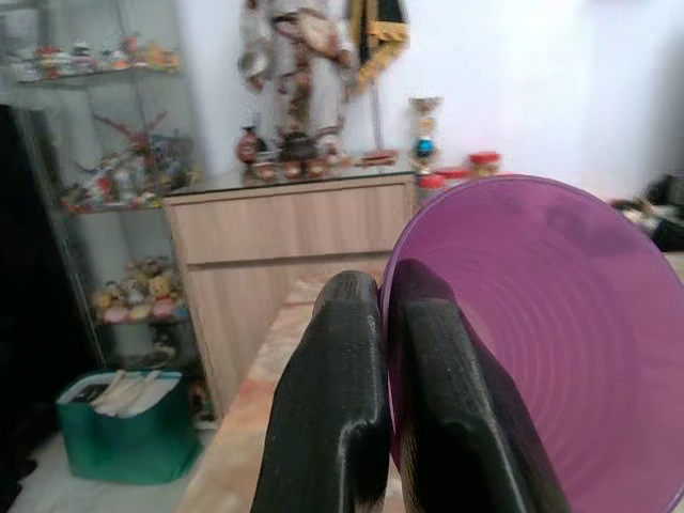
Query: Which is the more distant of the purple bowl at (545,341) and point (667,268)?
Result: The purple bowl at (545,341).
